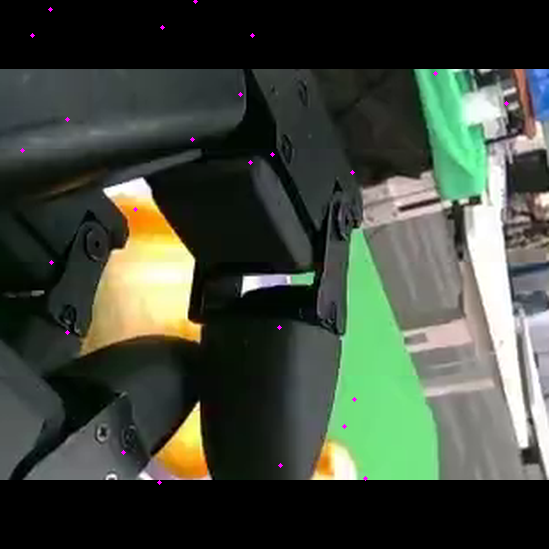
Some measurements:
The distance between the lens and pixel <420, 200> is 1.168 metres.
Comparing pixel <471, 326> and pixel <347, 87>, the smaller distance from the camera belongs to pixel <347, 87>.
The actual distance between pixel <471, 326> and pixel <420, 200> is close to 0.335 metres.
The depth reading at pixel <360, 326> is 0.611 metres.
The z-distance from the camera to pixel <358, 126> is 1.103 metres.
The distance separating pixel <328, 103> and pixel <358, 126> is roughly 0.060 metres.
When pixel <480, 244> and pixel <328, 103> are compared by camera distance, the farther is pixel <480, 244>.
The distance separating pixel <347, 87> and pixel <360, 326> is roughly 0.561 metres.
